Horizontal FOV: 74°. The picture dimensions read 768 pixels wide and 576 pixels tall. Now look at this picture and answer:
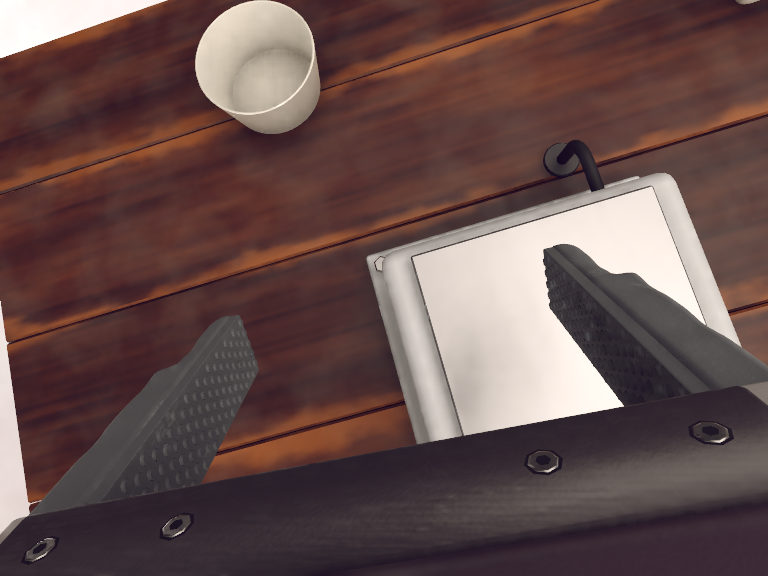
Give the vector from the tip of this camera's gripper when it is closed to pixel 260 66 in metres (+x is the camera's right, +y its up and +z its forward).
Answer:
(-0.112, 0.203, 0.258)

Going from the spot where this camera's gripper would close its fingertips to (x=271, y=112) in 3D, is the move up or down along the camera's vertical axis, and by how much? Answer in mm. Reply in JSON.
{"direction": "up", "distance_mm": 143}

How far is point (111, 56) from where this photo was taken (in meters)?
0.466

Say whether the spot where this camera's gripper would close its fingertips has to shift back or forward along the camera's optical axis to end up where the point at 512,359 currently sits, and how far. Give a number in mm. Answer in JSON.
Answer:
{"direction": "forward", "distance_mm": 109}

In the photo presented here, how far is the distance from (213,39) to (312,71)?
0.298 ft

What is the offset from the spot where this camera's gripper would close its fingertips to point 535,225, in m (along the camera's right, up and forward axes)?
(0.087, 0.046, 0.119)

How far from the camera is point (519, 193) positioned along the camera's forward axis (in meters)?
0.402

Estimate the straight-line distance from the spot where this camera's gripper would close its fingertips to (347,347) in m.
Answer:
0.220

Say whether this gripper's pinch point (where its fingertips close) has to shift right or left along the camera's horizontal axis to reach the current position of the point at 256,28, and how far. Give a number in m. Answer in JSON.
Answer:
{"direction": "left", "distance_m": 0.110}

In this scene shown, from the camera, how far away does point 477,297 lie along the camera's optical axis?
30.2 cm

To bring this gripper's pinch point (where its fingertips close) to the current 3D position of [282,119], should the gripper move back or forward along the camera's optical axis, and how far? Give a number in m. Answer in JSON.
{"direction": "forward", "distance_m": 0.221}

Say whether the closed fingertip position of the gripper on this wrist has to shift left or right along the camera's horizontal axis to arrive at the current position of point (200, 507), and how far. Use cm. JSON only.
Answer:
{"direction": "left", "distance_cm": 3.0}

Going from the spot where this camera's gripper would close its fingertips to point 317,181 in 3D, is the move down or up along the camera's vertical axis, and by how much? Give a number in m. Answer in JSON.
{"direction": "up", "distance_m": 0.098}

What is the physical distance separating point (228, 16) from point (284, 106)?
0.093 metres

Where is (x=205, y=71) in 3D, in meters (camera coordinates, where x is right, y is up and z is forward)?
(-0.143, 0.174, 0.406)

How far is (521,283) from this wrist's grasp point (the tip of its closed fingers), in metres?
0.139

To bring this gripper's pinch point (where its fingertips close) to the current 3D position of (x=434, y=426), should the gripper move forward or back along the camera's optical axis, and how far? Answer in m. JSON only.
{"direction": "forward", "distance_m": 0.117}

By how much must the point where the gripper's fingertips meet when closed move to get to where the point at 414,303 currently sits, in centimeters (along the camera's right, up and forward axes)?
(1.5, -0.1, 12.8)

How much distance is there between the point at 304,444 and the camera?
393 mm

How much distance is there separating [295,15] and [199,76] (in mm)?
89
